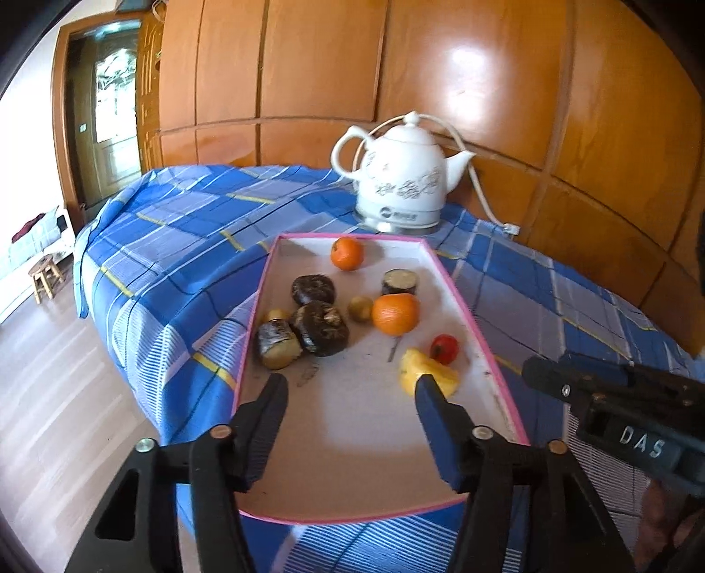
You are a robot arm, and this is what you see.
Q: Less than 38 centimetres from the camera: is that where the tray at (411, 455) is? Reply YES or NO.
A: YES
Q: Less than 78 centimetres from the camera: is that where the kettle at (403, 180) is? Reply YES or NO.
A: YES
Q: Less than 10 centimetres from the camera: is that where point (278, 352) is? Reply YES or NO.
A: NO
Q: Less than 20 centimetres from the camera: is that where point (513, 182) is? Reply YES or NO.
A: NO
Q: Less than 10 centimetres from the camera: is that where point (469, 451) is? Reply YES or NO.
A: YES
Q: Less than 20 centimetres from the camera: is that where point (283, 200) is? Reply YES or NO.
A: NO
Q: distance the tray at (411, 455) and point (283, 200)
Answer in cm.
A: 42.8 centimetres
